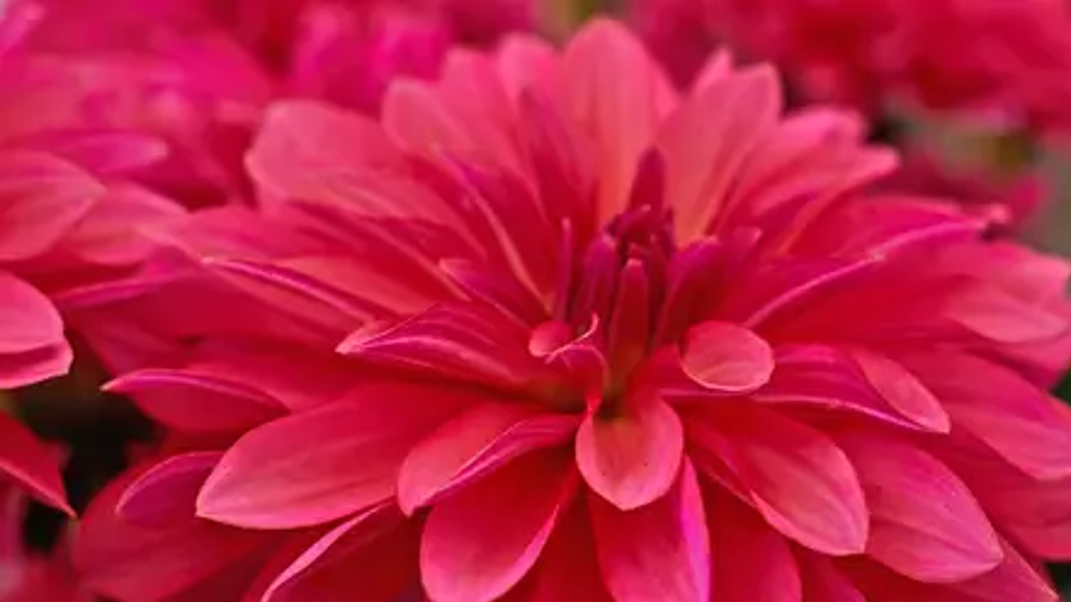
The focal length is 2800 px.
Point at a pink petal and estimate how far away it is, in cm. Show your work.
Pixel: (321, 459)
Endpoints: (197, 513), (457, 401)
Size in the image = √((457 − 197)² + (513 − 401)²) = 283 px
Real size ≈ 3.2 cm
Distance from the camera = focal length × real size ÷ size in the image = 2800 × 3.2 ÷ 283 = 31.7 cm
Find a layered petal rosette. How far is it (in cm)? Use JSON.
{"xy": [615, 430], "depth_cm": 32.7}
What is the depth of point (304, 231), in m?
0.344
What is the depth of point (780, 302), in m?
0.328
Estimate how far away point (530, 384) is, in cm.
33.4
